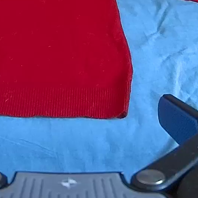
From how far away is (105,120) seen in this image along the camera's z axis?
397 mm

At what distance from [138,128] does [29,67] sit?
193mm

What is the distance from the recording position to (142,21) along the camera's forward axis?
0.53 metres

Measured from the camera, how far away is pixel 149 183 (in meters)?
0.06

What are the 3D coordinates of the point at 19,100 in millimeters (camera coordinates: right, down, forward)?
(-114, 4, 395)

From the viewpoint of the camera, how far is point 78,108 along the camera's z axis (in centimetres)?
40.0

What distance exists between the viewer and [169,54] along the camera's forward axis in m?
0.48

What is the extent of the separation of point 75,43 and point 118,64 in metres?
0.08

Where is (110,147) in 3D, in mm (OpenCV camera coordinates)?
(16, 66, 376)

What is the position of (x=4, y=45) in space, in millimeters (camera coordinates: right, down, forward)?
(-160, -87, 446)

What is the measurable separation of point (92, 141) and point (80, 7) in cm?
28.1

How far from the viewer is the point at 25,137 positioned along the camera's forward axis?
36.9 cm

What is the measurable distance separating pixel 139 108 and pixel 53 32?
0.20 m

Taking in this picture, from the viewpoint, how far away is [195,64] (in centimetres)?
47.9

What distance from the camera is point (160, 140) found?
0.39 m

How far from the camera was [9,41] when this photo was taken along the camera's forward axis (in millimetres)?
453

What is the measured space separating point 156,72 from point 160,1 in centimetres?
20.6
